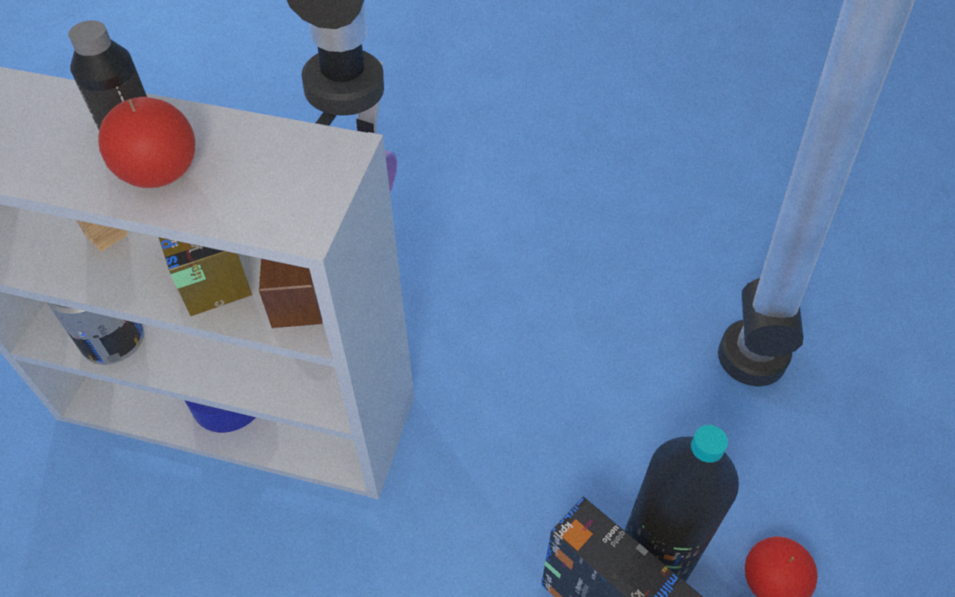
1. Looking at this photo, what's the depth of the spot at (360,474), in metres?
around 1.067 meters
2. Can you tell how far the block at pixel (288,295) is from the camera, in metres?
around 0.788 meters
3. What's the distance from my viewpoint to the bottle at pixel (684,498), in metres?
around 0.799 meters
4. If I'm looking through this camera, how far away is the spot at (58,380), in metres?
around 1.096 meters
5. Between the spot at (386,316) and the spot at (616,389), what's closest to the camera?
the spot at (386,316)
